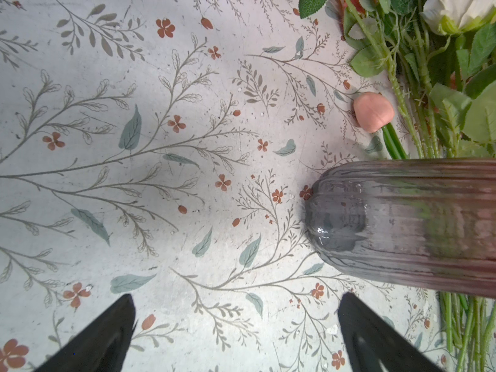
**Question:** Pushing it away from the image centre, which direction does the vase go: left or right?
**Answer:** Right.

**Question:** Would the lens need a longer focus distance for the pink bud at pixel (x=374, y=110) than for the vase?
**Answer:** Yes.

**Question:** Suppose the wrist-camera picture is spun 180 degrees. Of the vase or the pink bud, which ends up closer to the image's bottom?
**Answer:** The pink bud.

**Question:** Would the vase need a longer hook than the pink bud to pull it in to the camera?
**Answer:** No.

